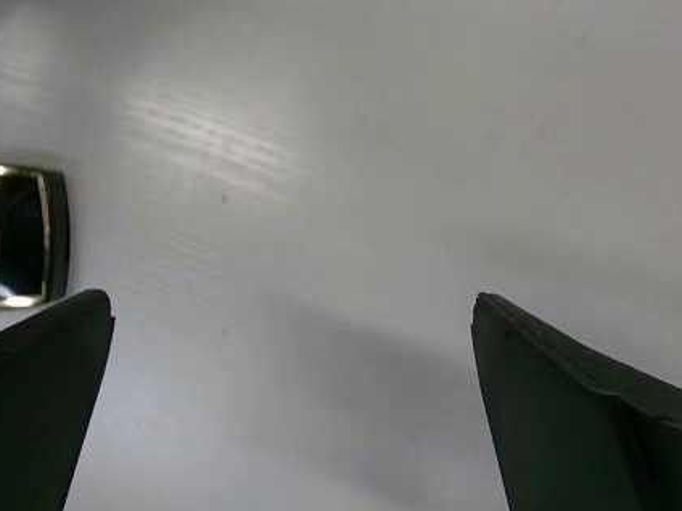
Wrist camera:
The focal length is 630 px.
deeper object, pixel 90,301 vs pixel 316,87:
pixel 316,87
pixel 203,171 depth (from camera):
0.292 metres
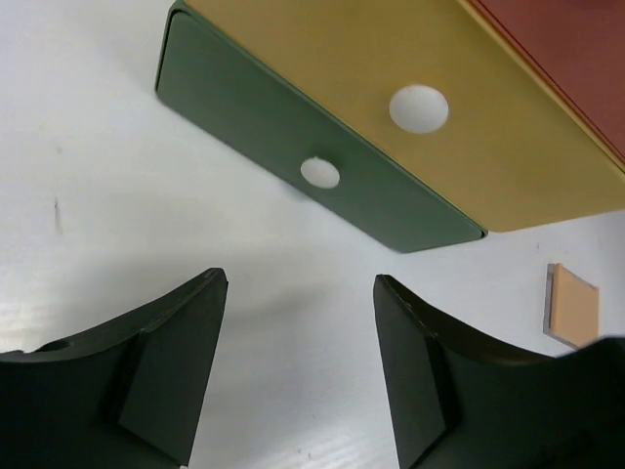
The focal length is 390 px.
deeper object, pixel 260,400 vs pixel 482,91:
pixel 260,400
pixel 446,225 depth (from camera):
0.210 metres
